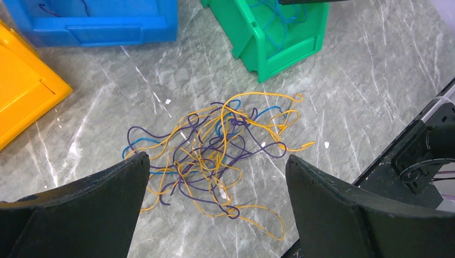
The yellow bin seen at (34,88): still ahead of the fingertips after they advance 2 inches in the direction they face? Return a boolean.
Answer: true
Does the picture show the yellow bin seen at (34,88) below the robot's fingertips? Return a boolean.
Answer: false
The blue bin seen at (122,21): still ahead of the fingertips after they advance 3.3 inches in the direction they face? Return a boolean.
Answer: true
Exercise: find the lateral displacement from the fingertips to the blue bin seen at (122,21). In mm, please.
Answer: left: 108 millimeters
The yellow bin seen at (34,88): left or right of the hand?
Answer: left
